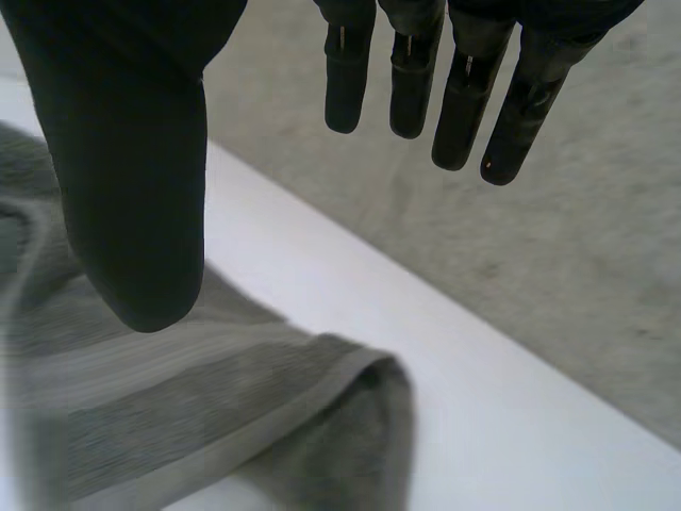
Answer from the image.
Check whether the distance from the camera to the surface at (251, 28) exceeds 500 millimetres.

yep

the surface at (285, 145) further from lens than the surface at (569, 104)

yep

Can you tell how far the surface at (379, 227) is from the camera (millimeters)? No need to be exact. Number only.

704

